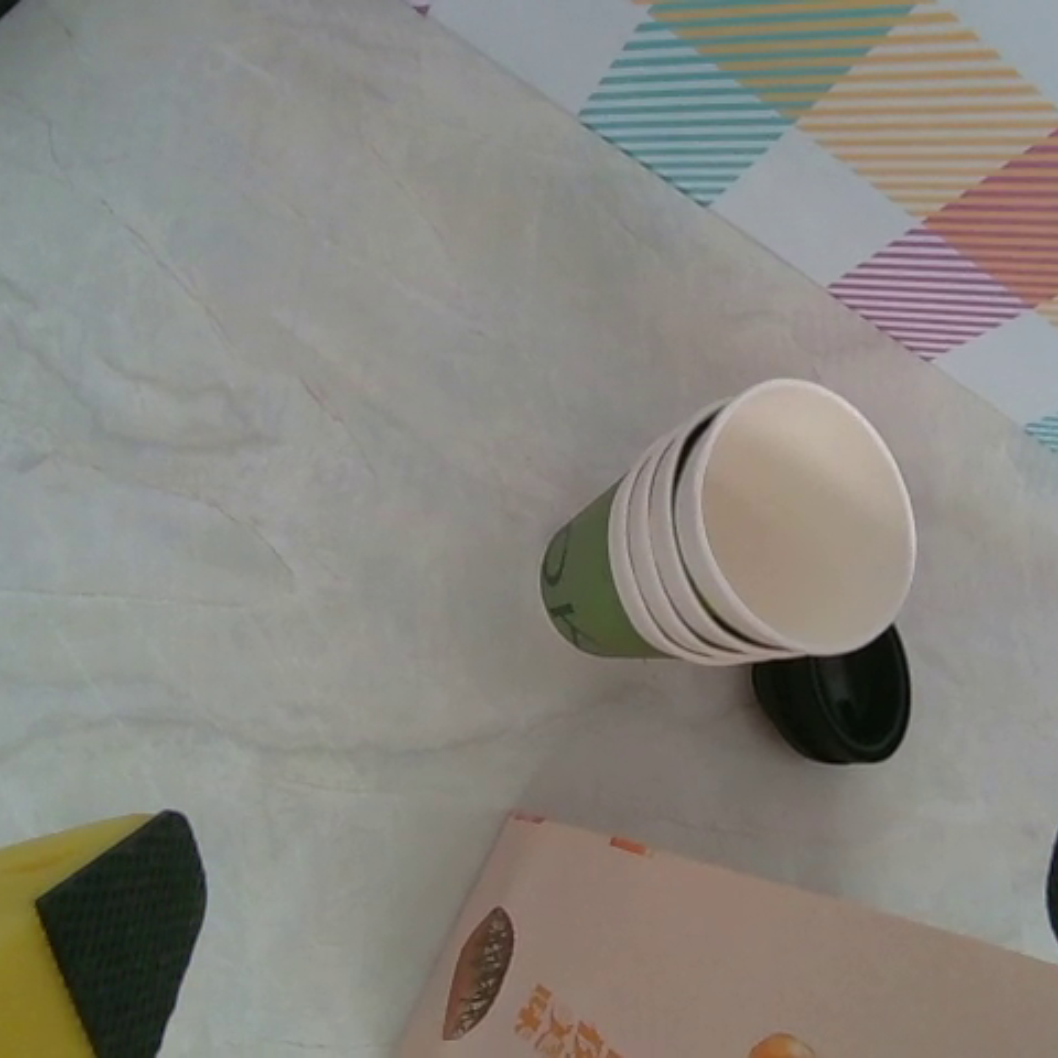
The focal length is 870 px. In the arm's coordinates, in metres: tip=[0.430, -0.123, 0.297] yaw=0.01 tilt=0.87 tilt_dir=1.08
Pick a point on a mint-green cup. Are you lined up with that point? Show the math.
Mint-green cup: at (587, 607)
Spot straight below the gripper: (255, 806)
Error right in the image ≈ 0.105 m
Error up in the image ≈ 0.073 m
Image right, in the arm's axes = (cos(yaw), sin(yaw)) = (cos(0.01), sin(0.01)) = (1.000, 0.010)
Image up, in the arm's axes = (-sin(yaw), cos(yaw)) = (-0.010, 1.000)
Move = error right × image right + error up × image up = 0.105 × (1.000, 0.010) + 0.073 × (-0.010, 1.000) = (0.104, 0.074) m
Goal = tip + move = (0.430, -0.123) + (0.104, 0.074) = (0.534, -0.049) m
Distance to move = √(0.104² + 0.074²) = 0.128 m
Lined up (within 0.02 m)? 0.128 ≥ 0.02, so no
